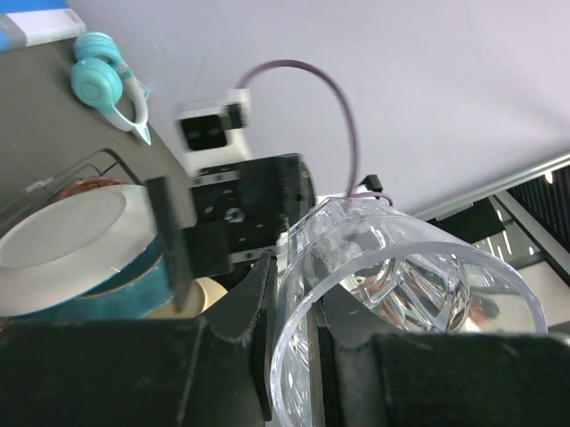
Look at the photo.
Range to pixel (142, 205)? I need it in centimetres.
38.0
Range to pixel (403, 224)? I need it in centimetres.
13.3
Range to pixel (421, 16)? I need it in centimetres.
73.6
Range to pixel (353, 16)? I need it in centimetres.
73.9
Range to pixel (233, 19)? I need it in centimetres.
74.6
Range to pixel (113, 140)? I need it in centimetres.
68.6
What is the true 3D distance from pixel (403, 224) to pixel (353, 16)? I need it in centimetres.
74.8
Depth to pixel (331, 51), please. I need it in centimetres.
77.7
